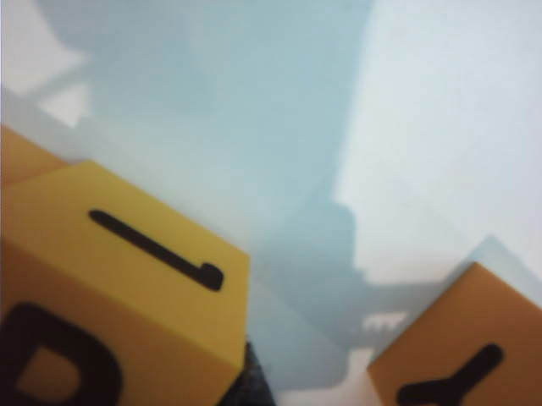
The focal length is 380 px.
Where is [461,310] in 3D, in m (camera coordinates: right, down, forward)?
(0.056, 0.033, 0.116)

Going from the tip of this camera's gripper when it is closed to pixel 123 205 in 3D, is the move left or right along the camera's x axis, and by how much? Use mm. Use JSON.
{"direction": "left", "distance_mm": 27}

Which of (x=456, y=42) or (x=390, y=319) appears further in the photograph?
(x=390, y=319)

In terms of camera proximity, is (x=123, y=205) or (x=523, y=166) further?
(x=523, y=166)

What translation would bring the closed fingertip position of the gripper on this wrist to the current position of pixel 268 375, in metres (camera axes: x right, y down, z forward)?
(0.007, 0.020, 0.032)

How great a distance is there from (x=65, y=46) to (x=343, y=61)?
2.82 inches

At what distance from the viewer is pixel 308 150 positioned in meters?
0.109

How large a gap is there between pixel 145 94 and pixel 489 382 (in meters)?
0.116

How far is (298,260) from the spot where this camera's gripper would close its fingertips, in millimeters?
33

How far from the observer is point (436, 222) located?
0.117 m

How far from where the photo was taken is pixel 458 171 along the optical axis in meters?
0.114

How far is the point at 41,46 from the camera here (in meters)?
0.098

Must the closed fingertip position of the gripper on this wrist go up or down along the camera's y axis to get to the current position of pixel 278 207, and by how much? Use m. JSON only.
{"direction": "up", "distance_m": 0.035}

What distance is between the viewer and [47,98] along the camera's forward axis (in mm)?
101

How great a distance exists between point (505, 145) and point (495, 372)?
0.063 m

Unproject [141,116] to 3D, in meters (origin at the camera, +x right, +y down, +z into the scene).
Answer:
(-0.036, -0.023, 0.104)

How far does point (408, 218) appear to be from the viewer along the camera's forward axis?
11.7cm

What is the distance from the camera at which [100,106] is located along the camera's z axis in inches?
4.04

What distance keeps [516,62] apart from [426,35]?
27 mm

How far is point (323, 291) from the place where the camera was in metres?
0.121

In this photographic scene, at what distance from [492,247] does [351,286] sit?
46mm

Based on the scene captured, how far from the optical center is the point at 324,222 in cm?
11.5

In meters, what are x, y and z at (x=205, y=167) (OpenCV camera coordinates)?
(-0.020, -0.010, 0.109)

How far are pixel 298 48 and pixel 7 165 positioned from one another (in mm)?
78
